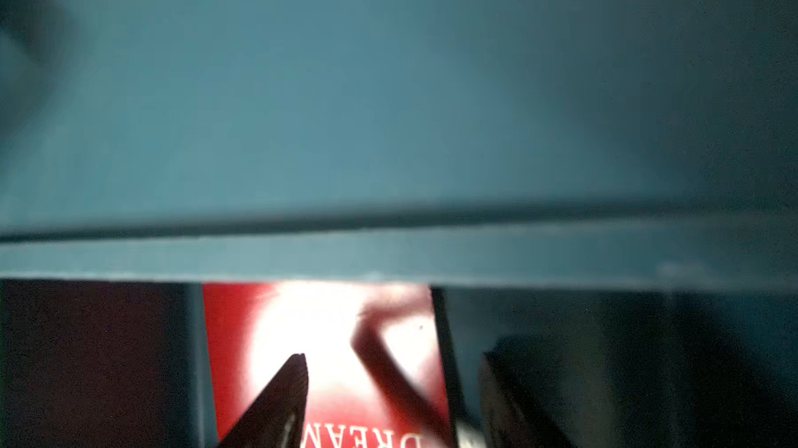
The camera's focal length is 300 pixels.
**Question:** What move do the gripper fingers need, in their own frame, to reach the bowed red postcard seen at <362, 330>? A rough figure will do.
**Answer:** Left: 1cm, up: 1cm, forward: 1cm.

